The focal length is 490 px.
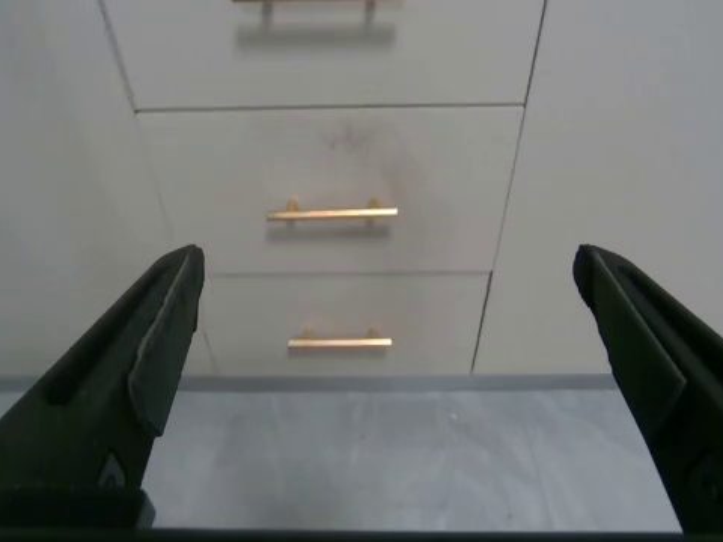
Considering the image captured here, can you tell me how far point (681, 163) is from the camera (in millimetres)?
547

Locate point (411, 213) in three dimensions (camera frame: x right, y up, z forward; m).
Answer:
(0.061, 0.070, 0.594)

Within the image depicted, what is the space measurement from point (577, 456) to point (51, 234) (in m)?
0.798

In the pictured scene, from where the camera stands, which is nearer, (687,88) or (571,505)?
(687,88)

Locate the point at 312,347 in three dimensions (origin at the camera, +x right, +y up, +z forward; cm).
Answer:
(-7.5, -11.6, 75.3)

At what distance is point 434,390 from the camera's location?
83.4cm

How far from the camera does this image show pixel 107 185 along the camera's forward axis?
1.857 ft

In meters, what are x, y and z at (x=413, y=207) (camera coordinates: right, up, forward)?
(0.062, 0.076, 0.587)

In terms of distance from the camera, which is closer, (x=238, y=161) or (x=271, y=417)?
(x=238, y=161)

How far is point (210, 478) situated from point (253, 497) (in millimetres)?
78

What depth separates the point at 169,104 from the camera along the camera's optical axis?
1.645 feet

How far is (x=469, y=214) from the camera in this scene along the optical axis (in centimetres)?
59.3

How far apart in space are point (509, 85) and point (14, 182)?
1.854 ft

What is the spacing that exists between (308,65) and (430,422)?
22.41 inches

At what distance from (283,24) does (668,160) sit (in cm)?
43.6

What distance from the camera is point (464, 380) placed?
0.843m

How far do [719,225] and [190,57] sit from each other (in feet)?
2.094

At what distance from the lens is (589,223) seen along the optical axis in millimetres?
606

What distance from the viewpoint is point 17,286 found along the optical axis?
2.238 ft

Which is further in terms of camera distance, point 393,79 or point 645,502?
point 645,502

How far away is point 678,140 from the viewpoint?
0.529m
